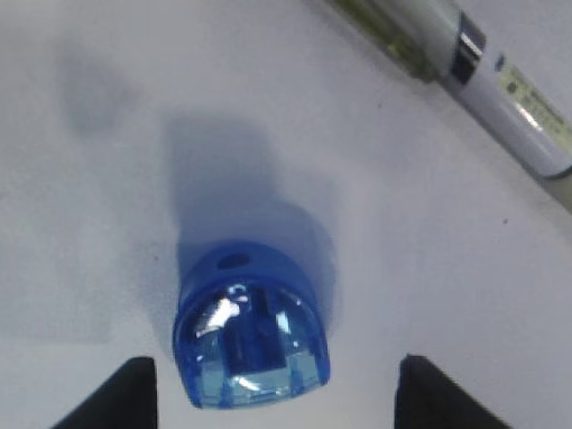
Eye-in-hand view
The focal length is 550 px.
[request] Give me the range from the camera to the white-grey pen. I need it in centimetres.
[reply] 11.6 centimetres
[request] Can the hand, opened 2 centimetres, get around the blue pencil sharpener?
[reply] No
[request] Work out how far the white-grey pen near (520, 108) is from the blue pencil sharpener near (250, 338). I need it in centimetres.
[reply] 7.6 centimetres
